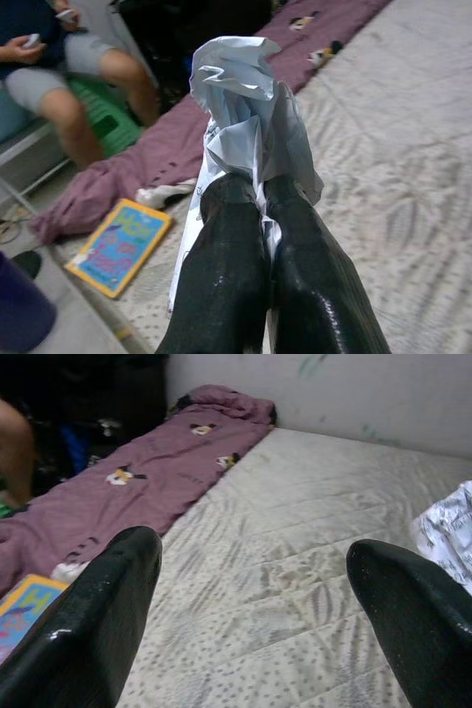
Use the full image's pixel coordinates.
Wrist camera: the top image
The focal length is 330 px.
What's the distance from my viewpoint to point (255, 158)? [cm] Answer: 9.0 cm or so.
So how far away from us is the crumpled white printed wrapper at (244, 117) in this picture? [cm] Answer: 9.4 cm, roughly.
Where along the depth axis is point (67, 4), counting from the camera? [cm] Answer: 122.4 cm, roughly.
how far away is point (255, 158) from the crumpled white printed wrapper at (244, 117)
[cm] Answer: 1.3 cm or so.
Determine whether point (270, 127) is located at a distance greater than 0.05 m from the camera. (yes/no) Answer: Yes
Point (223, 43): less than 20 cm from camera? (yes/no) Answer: Yes
